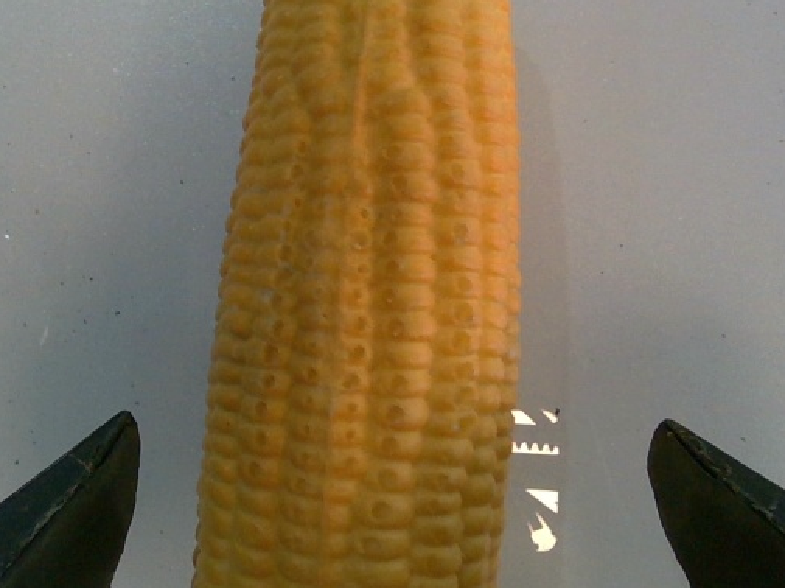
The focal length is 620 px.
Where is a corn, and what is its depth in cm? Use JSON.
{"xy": [361, 386], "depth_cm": 8.0}
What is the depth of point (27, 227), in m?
0.140
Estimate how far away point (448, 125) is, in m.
0.084
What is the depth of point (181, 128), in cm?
13.7
